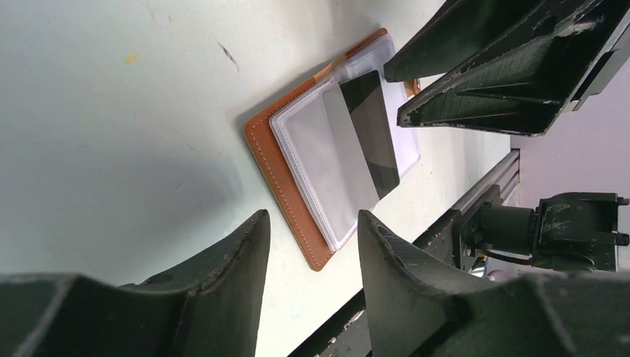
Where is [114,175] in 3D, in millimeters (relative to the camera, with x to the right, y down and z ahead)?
(-74, -1, 116)

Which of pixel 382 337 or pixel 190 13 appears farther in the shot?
pixel 190 13

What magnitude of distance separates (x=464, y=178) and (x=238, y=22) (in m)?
0.356

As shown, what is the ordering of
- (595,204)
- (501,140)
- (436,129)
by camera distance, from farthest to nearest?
(501,140)
(595,204)
(436,129)

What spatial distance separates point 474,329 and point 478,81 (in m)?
0.154

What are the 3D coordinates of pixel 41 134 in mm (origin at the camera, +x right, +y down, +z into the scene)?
(-87, -14, 100)

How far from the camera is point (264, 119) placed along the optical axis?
0.160 m

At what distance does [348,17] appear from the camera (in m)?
0.214

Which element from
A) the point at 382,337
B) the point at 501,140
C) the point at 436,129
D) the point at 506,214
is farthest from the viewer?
the point at 501,140

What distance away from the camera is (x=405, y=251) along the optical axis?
3.72 inches

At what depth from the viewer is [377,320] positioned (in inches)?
3.99

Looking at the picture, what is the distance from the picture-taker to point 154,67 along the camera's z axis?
124mm

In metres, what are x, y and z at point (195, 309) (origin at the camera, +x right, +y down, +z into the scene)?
(-0.022, 0.024, 0.058)

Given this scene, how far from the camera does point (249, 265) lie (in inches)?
3.98

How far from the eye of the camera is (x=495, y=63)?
0.507ft

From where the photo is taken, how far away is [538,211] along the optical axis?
1.327 feet

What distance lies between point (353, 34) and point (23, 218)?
0.202 metres

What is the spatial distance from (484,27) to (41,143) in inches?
8.84

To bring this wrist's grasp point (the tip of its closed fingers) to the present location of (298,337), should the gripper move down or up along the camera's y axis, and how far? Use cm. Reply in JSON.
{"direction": "down", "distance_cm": 7.8}

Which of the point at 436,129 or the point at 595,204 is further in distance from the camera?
the point at 595,204

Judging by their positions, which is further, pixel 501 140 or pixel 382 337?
pixel 501 140

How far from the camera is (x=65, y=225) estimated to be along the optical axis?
4.15 inches

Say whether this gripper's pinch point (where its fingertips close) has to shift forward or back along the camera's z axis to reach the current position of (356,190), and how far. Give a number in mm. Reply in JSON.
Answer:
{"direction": "forward", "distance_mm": 62}

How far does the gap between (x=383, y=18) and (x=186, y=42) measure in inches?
6.78

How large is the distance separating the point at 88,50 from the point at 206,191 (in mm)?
67

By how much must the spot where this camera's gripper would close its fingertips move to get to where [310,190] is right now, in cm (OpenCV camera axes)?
(-0.2, -1.2, 3.2)

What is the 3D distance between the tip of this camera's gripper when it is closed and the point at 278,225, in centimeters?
3.4
